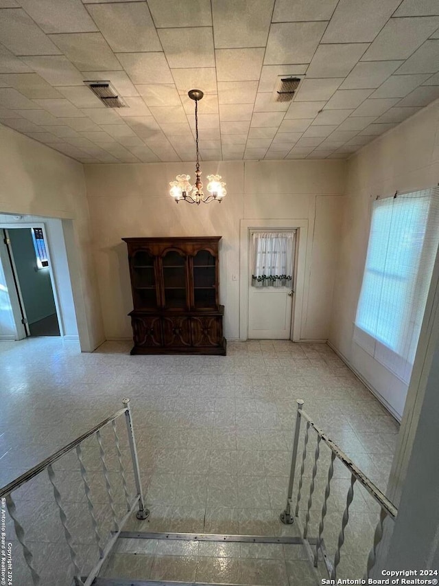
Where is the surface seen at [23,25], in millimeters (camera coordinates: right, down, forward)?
(-1132, -1546, 1298)

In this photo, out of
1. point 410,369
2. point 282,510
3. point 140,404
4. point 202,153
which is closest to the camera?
point 282,510

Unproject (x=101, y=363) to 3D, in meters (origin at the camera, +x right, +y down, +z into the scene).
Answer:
(-1.87, 1.12, 3.55)

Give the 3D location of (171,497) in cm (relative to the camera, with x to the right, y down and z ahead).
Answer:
(-36, 154, 170)

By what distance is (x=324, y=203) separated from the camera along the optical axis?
3.66 metres

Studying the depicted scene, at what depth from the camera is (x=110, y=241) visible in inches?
155

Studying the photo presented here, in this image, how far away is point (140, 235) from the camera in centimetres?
388

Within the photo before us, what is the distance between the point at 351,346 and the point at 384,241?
5.15ft

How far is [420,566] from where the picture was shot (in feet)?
2.02

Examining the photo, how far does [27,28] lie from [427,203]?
3154 mm

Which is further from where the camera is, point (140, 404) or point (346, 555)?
point (140, 404)

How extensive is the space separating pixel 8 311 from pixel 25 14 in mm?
4691

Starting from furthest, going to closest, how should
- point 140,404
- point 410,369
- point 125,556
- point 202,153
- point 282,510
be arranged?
1. point 202,153
2. point 140,404
3. point 410,369
4. point 282,510
5. point 125,556

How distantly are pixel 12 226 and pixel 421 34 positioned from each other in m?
5.54

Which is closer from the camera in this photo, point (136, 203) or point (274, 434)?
point (274, 434)

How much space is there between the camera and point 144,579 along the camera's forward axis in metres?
1.25

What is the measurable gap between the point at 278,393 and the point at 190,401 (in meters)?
1.09

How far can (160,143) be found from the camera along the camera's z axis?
2.91 meters

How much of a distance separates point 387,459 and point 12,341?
19.7ft

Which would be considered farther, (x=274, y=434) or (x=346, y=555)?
(x=274, y=434)

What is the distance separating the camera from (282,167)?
358 cm

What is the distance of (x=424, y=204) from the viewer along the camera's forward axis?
2.04 m

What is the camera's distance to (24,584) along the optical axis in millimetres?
1281
